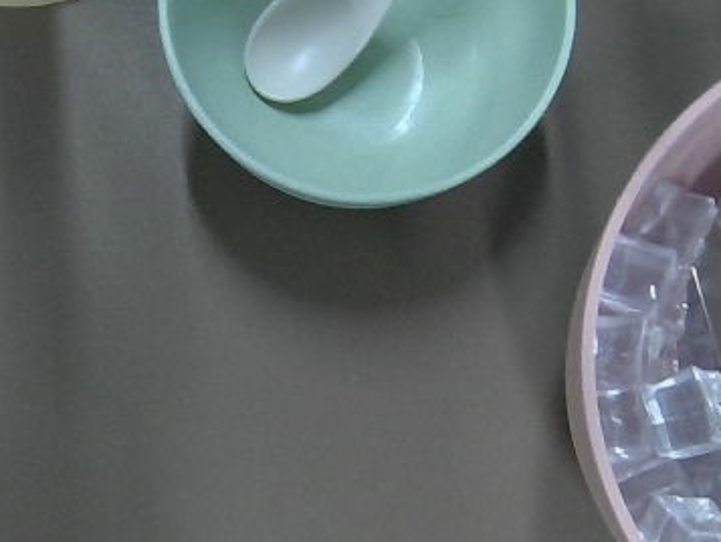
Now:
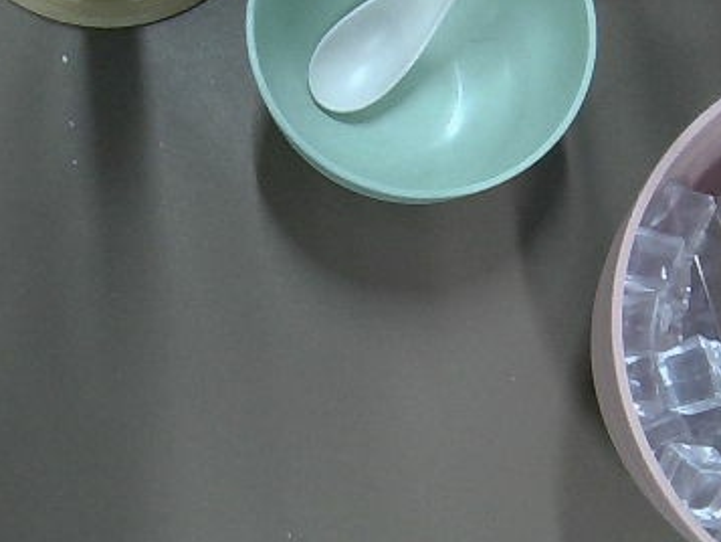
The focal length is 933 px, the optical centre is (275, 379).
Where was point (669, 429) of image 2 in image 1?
[659, 476]
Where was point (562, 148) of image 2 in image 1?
[539, 141]
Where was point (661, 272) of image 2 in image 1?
[649, 290]
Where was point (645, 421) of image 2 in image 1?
[627, 467]
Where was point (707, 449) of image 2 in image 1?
[703, 502]
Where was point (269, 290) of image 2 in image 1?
[201, 307]
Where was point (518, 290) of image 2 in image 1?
[488, 305]
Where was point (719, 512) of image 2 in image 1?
out of view
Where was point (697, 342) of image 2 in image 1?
[691, 374]
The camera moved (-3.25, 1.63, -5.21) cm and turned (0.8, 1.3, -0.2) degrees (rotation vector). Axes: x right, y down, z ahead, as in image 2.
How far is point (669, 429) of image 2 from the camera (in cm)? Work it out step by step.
Same point in image 1: (659, 476)
Lens distortion: small
Corrected for the turn = (659, 476) rotated by (-0.8, -1.3, 0.2) degrees = (635, 490)
Disparity in y = 490 − 429 = 61 px
Pixels from centre = 490 − 379 = 111 px
Depth = (focal length × move down − pixels from centre × move ahead) ÷ disparity = (933 × 1.63 − 111 × (-5.21)) ÷ 61 = (1520.79 − (-578.31)) ÷ 61 = 2099.1 ÷ 61 = 34.4 cm
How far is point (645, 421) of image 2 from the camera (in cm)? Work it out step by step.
Same point in image 1: (627, 467)
Lens distortion: small
Corrected for the turn = (627, 467) rotated by (-0.8, -1.3, 0.2) degrees = (603, 481)
Disparity in y = 481 − 421 = 60 px
Pixels from centre = 481 − 379 = 102 px
Depth = (focal length × move down − pixels from centre × move ahead) ÷ disparity = (933 × 1.63 − 102 × (-5.21)) ÷ 60 = (1520.79 − (-531.42)) ÷ 60 = 2052.21 ÷ 60 = 34.2 cm
